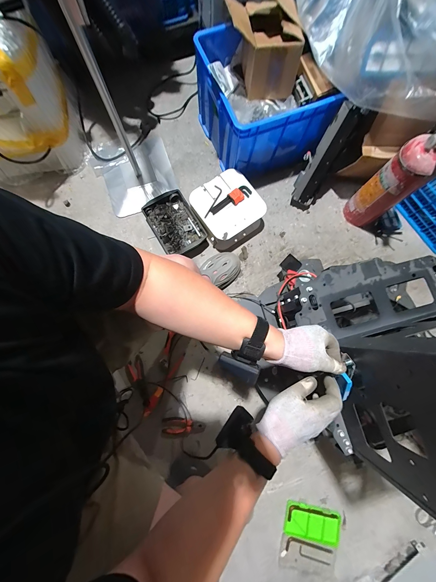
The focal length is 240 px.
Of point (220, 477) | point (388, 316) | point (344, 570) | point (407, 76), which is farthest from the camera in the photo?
point (344, 570)

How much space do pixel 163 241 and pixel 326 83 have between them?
2.628 feet

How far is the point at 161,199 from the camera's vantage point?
0.952 metres

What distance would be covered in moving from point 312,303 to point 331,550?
0.898 meters

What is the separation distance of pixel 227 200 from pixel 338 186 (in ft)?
1.748

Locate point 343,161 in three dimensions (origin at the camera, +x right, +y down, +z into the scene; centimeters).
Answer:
(47.7, -49.3, 89.6)

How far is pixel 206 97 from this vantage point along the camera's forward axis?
3.216 ft

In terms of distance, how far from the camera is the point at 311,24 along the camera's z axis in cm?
75.2

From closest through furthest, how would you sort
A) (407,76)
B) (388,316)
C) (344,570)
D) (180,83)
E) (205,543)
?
(205,543), (388,316), (407,76), (344,570), (180,83)

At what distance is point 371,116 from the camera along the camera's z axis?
768 mm

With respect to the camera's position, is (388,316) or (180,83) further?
(180,83)

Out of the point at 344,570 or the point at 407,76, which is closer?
the point at 407,76

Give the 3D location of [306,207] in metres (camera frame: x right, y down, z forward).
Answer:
(0.386, -0.364, 1.031)

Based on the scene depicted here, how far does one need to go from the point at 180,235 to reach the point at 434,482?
0.902 m

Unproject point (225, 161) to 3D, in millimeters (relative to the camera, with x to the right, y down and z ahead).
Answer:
(34, -560, 1017)

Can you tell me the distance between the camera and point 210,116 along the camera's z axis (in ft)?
3.292

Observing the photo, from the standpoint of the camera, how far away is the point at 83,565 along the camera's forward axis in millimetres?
320

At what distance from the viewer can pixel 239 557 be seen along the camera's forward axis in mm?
783

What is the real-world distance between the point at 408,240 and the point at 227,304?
1.068 metres

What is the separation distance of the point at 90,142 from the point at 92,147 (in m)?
0.020

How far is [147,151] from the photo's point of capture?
3.441ft

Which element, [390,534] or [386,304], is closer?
[386,304]

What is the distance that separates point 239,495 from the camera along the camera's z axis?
33.4cm
